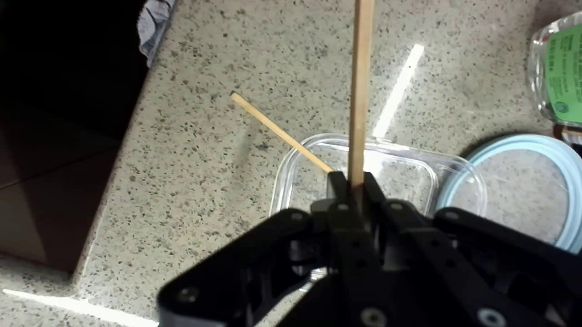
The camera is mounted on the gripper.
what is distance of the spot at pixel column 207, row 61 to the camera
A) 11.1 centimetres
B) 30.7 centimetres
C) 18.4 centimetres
B)
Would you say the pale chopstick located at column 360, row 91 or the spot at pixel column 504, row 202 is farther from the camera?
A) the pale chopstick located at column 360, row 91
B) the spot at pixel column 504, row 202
B)
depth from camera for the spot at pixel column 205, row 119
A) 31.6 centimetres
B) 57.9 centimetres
A)
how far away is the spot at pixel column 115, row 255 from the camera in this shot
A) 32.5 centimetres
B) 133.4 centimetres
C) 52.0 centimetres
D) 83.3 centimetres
A)
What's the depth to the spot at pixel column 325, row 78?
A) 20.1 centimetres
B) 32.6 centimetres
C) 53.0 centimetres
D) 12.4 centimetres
B)
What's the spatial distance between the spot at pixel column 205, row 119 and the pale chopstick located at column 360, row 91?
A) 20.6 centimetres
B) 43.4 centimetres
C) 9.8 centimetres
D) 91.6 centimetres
A)
